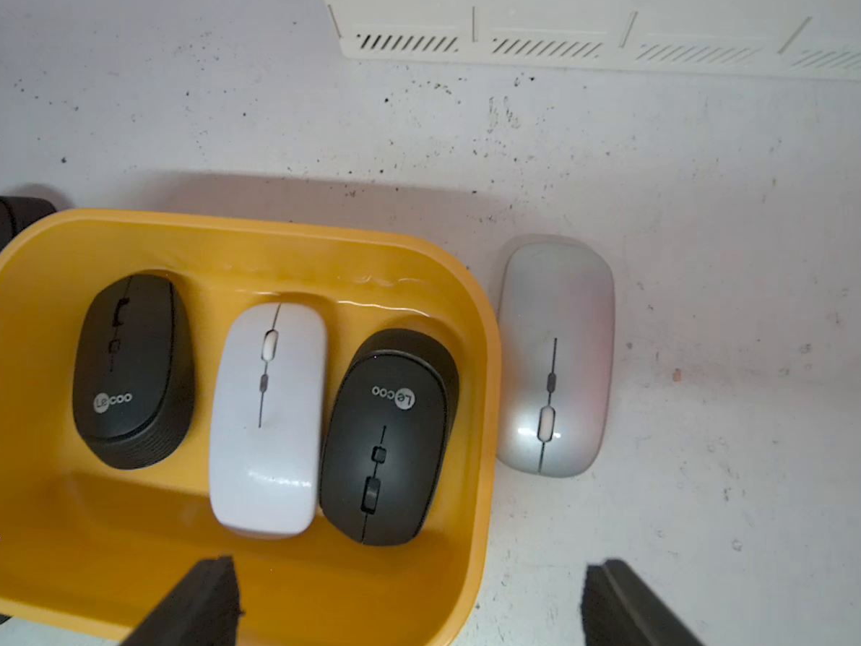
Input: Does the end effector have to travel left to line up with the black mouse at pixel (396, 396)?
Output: yes
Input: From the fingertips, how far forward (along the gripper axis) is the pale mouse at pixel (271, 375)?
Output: Something like 14.1cm.
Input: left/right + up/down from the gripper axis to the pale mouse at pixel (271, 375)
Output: The alignment correction needed for the pale mouse at pixel (271, 375) in the gripper's frame is 7.6cm to the left and 4.7cm down.
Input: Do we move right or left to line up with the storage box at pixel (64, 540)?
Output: The storage box at pixel (64, 540)? left.
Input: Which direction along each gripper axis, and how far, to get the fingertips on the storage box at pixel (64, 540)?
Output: Move the gripper 18.1cm to the left, 11.7cm down and 10.7cm forward.
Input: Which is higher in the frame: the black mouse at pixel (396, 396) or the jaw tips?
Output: The black mouse at pixel (396, 396) is higher in the frame.
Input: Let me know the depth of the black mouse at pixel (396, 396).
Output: Somewhere near 23.2cm.
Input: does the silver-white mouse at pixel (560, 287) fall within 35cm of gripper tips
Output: yes
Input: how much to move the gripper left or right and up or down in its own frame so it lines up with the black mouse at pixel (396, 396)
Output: You'd move 1.3cm to the left and 4.9cm down.
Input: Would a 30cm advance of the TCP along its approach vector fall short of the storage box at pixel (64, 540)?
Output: no
